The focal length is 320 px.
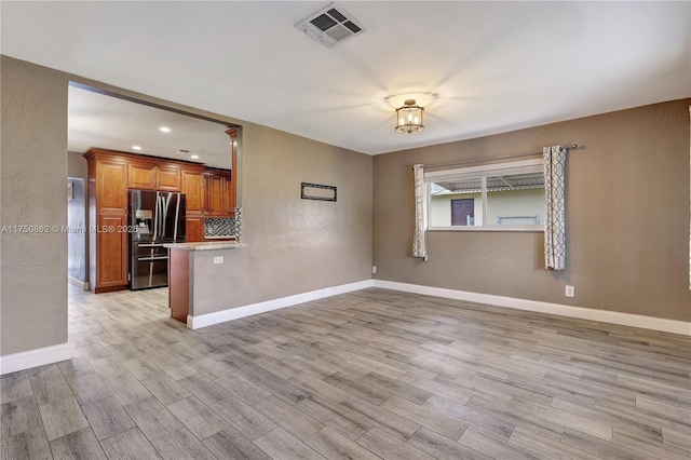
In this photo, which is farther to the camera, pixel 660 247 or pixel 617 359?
pixel 660 247

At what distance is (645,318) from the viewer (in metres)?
3.46

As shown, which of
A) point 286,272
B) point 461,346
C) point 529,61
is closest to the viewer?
point 529,61

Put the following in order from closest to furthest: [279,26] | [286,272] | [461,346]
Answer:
1. [279,26]
2. [461,346]
3. [286,272]

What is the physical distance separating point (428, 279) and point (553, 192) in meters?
2.16

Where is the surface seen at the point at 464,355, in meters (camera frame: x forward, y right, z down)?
(2.74, 1.03, 1.09)

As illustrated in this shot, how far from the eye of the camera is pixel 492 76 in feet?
8.96

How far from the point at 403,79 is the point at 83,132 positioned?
447 cm

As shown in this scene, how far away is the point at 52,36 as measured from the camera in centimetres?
216

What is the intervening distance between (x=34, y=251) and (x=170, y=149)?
134 inches

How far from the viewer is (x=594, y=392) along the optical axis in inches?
84.7

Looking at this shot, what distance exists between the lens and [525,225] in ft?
14.1

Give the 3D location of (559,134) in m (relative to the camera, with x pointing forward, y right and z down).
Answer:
(3.98, 2.69, -1.20)

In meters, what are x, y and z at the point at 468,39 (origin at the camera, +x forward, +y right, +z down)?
(2.20, 0.85, -1.32)

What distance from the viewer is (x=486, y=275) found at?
458 cm

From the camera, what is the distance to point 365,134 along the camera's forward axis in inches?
178

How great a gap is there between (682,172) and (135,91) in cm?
554

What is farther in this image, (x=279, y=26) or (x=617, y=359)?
(x=617, y=359)

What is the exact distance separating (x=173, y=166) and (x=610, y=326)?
7.23 meters

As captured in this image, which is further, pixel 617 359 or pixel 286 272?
pixel 286 272

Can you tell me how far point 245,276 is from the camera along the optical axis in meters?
3.97

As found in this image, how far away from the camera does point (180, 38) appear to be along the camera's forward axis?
7.20 ft

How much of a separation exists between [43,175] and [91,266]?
370cm
